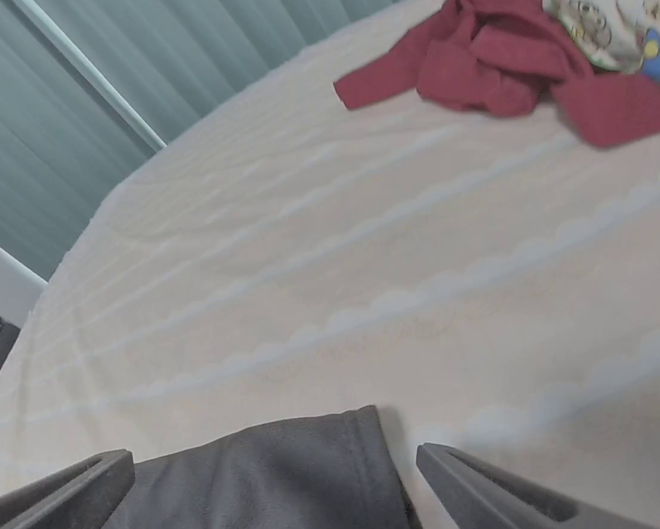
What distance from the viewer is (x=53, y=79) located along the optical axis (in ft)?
3.30

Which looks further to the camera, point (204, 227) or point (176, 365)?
point (204, 227)

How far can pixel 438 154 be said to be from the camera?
25.3cm

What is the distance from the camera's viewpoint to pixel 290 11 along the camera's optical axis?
111.9 centimetres

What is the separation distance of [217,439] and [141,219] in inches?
22.15

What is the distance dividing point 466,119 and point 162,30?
1427mm

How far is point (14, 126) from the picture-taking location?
1.06 metres

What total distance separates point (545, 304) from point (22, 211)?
240.5 centimetres

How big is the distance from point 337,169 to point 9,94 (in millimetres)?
1880

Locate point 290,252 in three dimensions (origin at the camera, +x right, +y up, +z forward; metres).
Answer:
(-0.032, 0.010, 0.256)

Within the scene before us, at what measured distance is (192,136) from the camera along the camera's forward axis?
92.4cm

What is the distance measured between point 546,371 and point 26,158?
2.16 meters

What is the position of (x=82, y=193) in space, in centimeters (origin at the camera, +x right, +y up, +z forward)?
(-140.2, 45.3, 143.2)

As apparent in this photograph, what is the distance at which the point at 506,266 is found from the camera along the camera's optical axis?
6.47 inches

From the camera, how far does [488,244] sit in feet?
0.58

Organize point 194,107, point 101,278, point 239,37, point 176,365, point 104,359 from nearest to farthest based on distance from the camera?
point 176,365, point 104,359, point 101,278, point 239,37, point 194,107

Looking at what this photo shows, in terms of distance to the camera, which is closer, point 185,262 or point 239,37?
point 185,262

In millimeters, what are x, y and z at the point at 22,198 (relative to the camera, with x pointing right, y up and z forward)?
(-1847, 476, 1321)

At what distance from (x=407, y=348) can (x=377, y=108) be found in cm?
31.0

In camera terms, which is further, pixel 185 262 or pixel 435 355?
pixel 185 262

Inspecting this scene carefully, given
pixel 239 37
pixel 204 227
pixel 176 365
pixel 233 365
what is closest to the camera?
pixel 233 365

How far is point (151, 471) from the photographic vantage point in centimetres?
15.3

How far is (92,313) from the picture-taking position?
387mm
